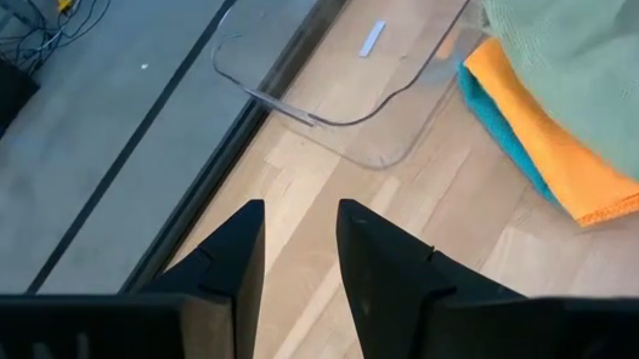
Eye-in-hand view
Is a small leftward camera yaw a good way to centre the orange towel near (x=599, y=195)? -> no
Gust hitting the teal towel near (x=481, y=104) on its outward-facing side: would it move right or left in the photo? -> left
